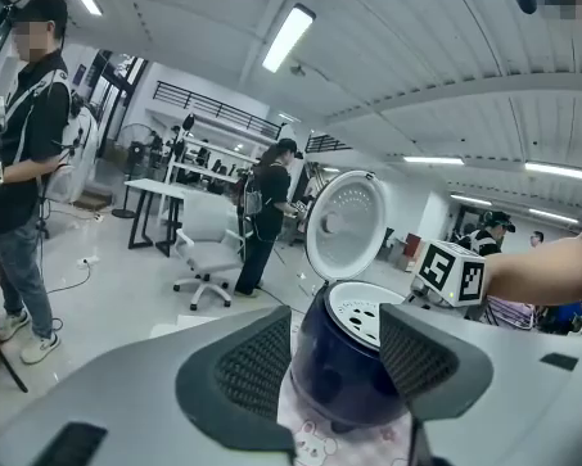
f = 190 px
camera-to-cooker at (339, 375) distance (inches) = 10.5
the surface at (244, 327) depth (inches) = 3.1
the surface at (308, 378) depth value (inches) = 12.3
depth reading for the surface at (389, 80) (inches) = 70.4
